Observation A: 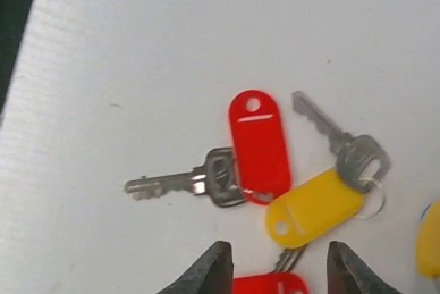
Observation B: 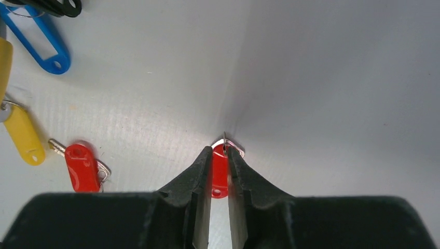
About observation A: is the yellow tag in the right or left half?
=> Right
